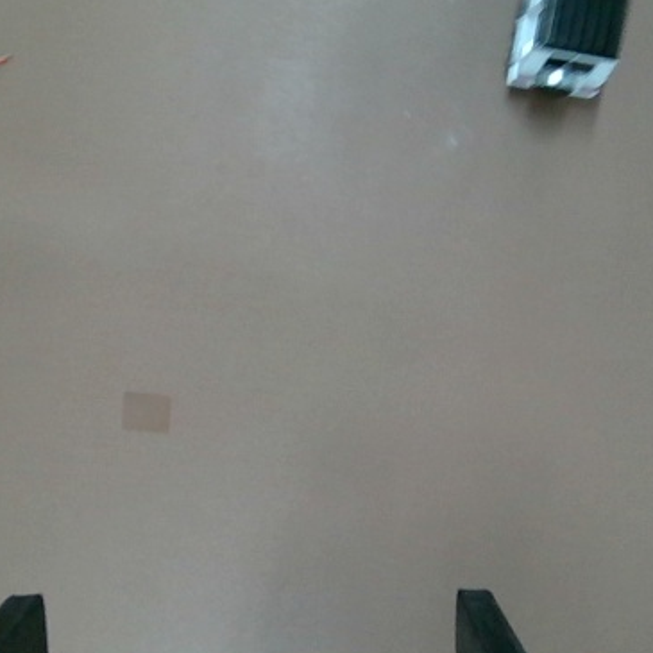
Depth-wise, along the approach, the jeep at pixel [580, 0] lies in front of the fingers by 22.1 centimetres.
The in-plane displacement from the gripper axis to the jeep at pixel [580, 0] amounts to 15.9 centimetres to the right and 22.5 centimetres up.
